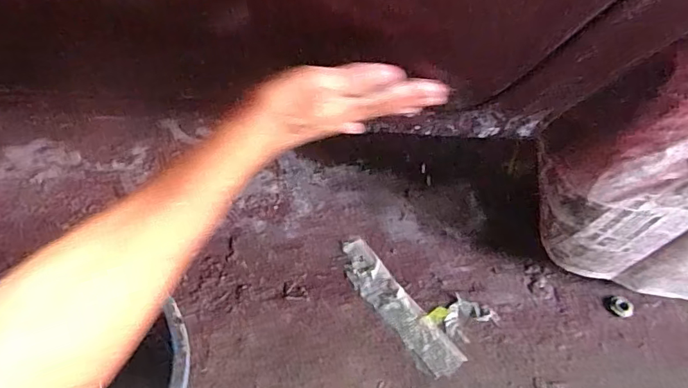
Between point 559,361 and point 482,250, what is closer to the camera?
point 559,361

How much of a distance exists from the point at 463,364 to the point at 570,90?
0.40 metres

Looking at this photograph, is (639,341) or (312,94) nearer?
(312,94)

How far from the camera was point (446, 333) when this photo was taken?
0.71 metres

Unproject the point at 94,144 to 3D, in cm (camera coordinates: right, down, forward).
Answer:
(-46.3, -9.1, 92.2)

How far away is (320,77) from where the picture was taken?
399 mm

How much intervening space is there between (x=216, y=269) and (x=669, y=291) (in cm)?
65.8

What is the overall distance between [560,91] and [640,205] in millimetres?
206

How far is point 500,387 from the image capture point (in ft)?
2.16

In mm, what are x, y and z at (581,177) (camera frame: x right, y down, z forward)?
(264, -18, 554)

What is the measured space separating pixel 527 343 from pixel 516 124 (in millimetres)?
343

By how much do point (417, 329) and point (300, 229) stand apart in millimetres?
253

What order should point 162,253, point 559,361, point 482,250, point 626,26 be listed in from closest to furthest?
point 162,253 < point 626,26 < point 559,361 < point 482,250

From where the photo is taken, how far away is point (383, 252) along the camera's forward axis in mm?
801

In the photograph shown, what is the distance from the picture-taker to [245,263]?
0.78 meters

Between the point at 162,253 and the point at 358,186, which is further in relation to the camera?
the point at 358,186

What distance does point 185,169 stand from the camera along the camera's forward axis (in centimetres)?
36.6

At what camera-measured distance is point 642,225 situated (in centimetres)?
59.3

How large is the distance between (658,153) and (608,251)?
0.629 feet

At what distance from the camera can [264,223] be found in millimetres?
831

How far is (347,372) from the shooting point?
0.67 meters

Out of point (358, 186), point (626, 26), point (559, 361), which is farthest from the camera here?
point (358, 186)

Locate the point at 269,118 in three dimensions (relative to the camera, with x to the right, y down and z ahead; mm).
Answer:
(-60, -60, 397)
